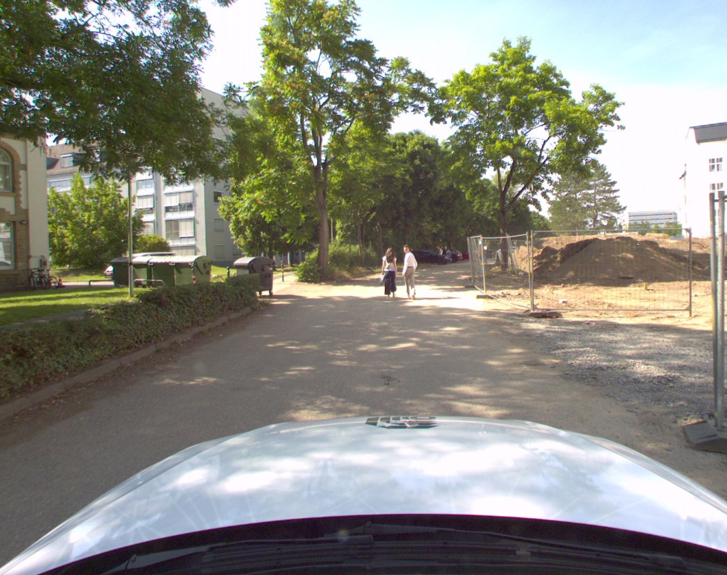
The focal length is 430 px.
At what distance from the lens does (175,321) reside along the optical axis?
7.92 meters

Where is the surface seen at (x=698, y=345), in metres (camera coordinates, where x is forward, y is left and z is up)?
(6.64, -5.44, -0.92)

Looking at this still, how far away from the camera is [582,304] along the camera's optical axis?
1109 cm

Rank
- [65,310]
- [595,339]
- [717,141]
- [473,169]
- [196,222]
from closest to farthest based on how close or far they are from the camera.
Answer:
[595,339] → [65,310] → [473,169] → [196,222] → [717,141]

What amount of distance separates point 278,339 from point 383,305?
16.8 ft

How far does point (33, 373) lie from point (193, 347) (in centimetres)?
274

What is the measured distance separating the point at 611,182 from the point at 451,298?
7294 centimetres

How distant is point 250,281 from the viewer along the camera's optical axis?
1232 centimetres

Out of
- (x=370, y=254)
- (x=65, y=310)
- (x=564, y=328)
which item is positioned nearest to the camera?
(x=564, y=328)

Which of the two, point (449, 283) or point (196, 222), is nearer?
point (449, 283)

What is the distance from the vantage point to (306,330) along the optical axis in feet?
28.9

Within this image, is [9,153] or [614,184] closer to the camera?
[9,153]

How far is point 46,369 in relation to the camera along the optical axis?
5.01 meters

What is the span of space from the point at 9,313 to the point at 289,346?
8.15 meters

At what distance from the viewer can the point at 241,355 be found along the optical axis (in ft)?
22.5

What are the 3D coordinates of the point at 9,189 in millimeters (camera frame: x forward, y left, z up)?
(21514, 16711, 4676)

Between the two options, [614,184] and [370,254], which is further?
[614,184]

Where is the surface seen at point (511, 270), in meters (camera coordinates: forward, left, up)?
(20.56, -7.34, 0.82)

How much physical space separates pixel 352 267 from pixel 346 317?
1661cm

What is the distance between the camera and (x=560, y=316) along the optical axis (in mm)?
9785

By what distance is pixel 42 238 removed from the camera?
22456mm

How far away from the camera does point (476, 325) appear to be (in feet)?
28.9

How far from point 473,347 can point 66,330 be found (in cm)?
552
